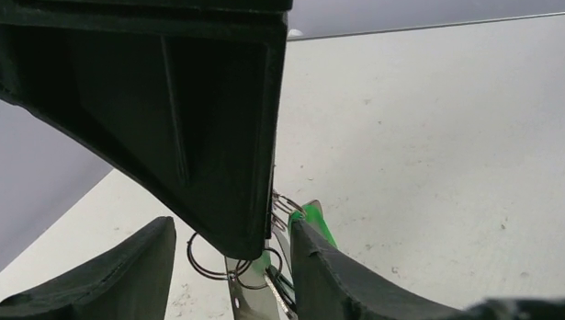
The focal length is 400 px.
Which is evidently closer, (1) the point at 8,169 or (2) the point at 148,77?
(2) the point at 148,77

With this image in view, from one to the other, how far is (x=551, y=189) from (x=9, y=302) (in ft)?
1.247

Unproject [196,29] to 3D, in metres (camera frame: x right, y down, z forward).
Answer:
(-0.016, -0.024, 0.074)

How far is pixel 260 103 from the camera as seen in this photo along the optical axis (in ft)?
0.306

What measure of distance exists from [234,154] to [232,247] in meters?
0.036

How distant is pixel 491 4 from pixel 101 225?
657mm

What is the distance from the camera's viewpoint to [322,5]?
79.4 cm

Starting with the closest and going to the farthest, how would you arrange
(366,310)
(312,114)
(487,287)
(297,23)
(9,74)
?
1. (366,310)
2. (9,74)
3. (487,287)
4. (312,114)
5. (297,23)

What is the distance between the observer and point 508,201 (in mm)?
343

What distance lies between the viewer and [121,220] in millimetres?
539

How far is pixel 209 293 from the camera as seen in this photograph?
0.379 metres

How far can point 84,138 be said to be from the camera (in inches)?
3.95

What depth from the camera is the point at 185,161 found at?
0.351 feet

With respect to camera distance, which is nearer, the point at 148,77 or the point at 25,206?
the point at 148,77

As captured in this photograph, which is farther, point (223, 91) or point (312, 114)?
point (312, 114)

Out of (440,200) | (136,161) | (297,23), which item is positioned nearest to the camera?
(136,161)

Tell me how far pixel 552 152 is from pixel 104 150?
38.6 centimetres

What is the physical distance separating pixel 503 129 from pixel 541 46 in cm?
15.2

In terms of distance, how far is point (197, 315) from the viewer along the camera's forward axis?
1.193 ft

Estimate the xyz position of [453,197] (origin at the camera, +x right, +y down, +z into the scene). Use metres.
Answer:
(0.151, 0.034, 0.367)

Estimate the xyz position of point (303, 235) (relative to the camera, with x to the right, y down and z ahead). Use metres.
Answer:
(0.006, 0.023, 0.121)

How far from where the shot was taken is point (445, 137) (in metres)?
0.430
